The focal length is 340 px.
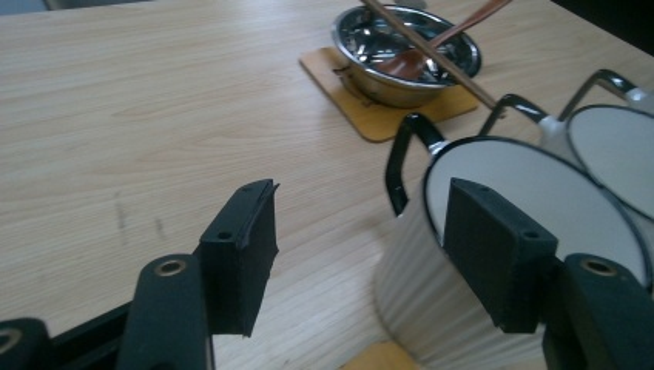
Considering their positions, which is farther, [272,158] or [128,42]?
[128,42]

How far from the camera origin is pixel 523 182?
0.492 feet

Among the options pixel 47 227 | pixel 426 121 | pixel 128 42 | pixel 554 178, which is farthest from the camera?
pixel 128 42

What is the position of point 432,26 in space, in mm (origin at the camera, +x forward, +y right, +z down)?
(332, 104, -157)

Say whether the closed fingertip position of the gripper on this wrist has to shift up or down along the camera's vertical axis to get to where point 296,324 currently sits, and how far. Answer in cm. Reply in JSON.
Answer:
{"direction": "down", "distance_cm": 7.2}

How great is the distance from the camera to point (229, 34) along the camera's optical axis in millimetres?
358

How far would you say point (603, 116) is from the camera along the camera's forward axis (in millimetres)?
183

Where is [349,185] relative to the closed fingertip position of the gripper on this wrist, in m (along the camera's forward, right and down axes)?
(0.141, 0.007, -0.007)

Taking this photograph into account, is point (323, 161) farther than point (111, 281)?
Yes

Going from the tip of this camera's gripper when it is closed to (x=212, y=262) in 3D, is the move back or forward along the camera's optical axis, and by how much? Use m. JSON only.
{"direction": "back", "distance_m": 0.044}

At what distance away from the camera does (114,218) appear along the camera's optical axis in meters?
0.21

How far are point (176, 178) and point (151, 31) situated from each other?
0.20 m

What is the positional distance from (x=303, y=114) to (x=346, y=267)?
14.5 centimetres

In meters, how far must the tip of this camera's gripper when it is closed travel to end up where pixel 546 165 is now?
0.09

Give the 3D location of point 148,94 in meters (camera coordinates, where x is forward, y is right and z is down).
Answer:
(0.287, -0.155, -0.078)

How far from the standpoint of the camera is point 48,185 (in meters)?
0.22

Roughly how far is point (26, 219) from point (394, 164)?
230 mm

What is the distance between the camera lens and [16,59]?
293 millimetres

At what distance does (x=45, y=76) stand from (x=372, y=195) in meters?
0.30

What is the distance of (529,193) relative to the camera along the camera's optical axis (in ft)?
0.48

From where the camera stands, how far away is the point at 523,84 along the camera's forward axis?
37.1 cm

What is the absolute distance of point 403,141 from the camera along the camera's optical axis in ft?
0.63

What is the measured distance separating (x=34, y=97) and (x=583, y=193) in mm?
373

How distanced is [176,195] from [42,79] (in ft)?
0.58

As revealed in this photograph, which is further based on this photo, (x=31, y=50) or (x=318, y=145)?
(x=31, y=50)

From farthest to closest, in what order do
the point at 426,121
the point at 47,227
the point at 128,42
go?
the point at 128,42 > the point at 47,227 > the point at 426,121

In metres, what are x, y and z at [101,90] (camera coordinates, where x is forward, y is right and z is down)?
(0.283, -0.194, -0.081)
